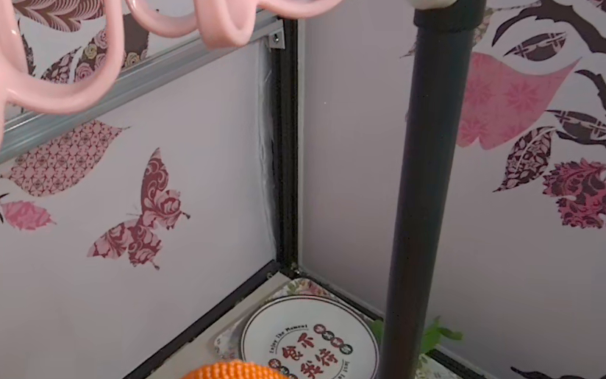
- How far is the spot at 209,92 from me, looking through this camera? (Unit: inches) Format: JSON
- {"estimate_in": 29}
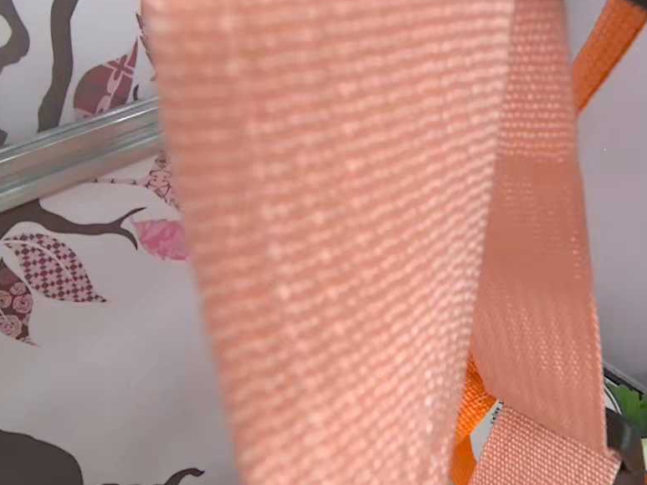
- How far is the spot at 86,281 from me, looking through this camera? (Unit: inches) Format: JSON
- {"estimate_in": 19}
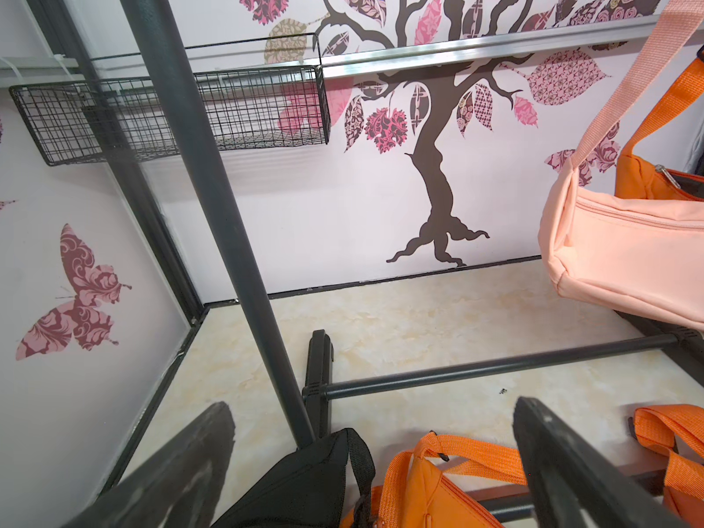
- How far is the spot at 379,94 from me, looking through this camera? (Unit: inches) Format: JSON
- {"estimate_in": 21}
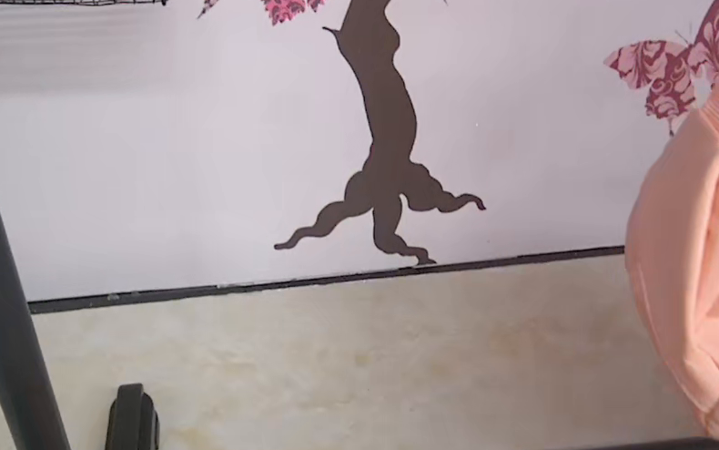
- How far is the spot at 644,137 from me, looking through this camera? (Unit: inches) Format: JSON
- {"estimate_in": 31}
